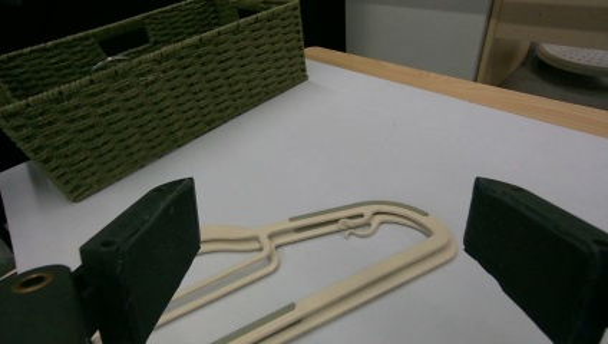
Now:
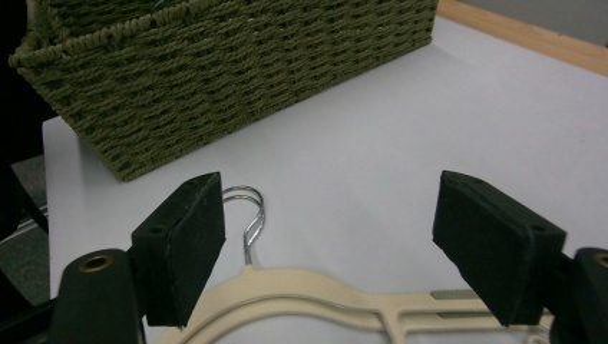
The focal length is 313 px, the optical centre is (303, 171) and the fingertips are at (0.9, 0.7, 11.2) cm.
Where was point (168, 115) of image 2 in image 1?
[108, 145]
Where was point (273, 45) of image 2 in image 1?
[183, 89]
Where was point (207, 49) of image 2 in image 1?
[133, 96]
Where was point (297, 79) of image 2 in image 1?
[207, 113]
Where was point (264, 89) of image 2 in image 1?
[182, 122]
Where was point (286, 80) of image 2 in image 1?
[198, 114]
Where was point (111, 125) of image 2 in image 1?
[63, 156]
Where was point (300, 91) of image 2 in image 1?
[211, 121]
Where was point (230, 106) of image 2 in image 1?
[156, 136]
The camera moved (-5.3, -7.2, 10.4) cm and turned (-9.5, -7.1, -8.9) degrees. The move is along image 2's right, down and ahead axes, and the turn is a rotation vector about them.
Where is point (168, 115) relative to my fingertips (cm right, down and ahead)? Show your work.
Same point in image 1: (108, 145)
Lens distortion: small
With the camera's turn undone = (108, 145) rotated by (9.5, 7.1, 8.9) degrees = (163, 69)
Parallax in y = 69 − 115 = -46 px
Pixels from centre = 69 − 171 = -102 px
Depth = (focal length × move down − pixels from centre × move ahead) / parallax = (313 × (-7.2) − (-102) × 10.4) / (-46) = (-2253.6 − (-1060.8)) / (-46) = -1192.8 / (-46) = 25.9 cm
Right of the camera = (x − centre x) × depth / focal length = (168 − 303) × 25.9 / 313 = -11.2 cm
Down from the camera = (y − centre y) × depth / focal length = (115 − 171) × 25.9 / 313 = -4.6 cm
Offset = (right, down, depth) − fingertips = (-11.2, -4.6, 25.9) − (0.9, 0.7, 11.2) = (-12.1, -5.3, 14.7) cm
Between the fingers? no
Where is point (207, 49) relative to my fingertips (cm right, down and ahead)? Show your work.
Same point in image 1: (133, 96)
Lens distortion: small
With the camera's turn undone = (133, 96) rotated by (9.5, 7.1, 8.9) degrees = (189, 21)
Parallax in y = 21 − 49 = -28 px
Pixels from centre = 21 − 171 = -150 px
Depth = (focal length × move down − pixels from centre × move ahead) / parallax = (313 × (-7.2) − (-150) × 10.4) / (-28) = (-2253.6 − (-1560)) / (-28) = -693.6 / (-28) = 24.8 cm
Right of the camera = (x − centre x) × depth / focal length = (207 − 303) × 24.8 / 313 = -7.6 cm
Down from the camera = (y − centre y) × depth / focal length = (49 − 171) × 24.8 / 313 = -9.7 cm
Offset = (right, down, depth) − fingertips = (-7.6, -9.7, 24.8) − (0.9, 0.7, 11.2) = (-8.5, -10.4, 13.6) cm
Between the fingers? no
